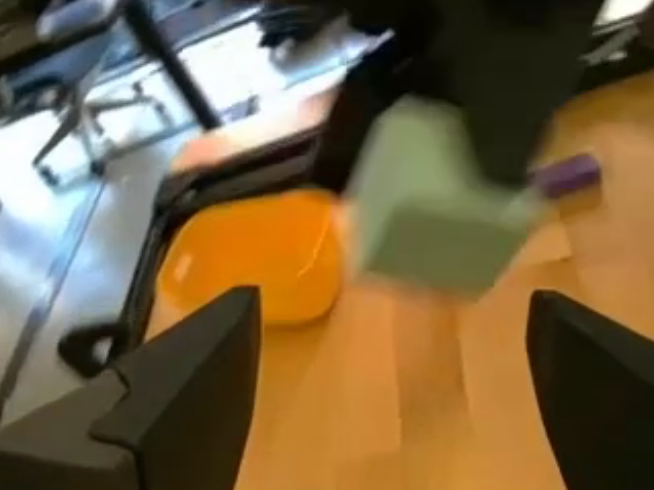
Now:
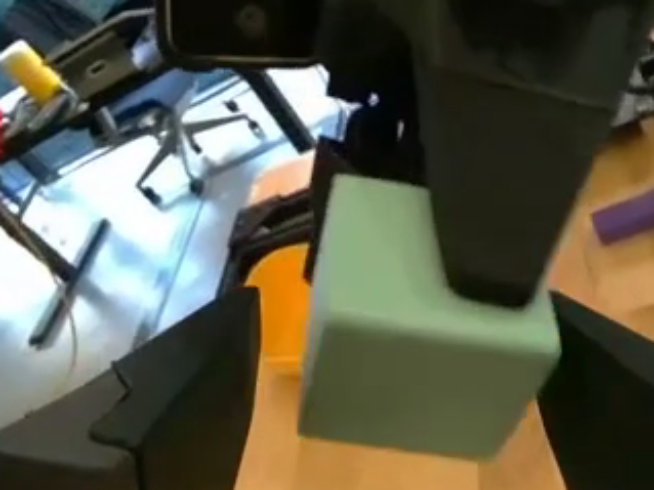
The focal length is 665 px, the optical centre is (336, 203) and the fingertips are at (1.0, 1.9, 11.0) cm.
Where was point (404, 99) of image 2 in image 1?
[417, 42]
